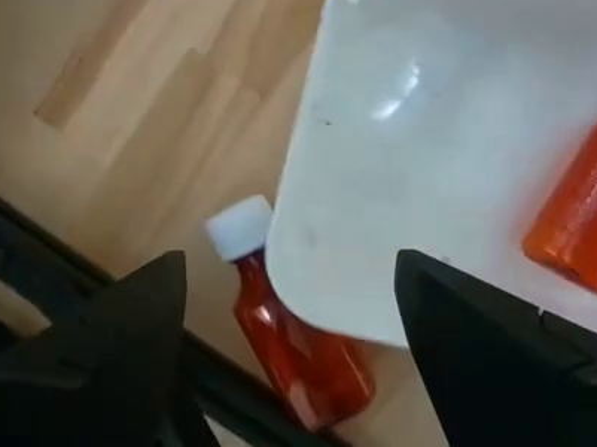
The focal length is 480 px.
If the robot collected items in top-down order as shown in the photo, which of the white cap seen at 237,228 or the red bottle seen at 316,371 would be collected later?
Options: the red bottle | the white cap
the red bottle
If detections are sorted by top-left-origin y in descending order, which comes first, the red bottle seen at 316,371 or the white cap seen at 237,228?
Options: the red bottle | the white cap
the red bottle
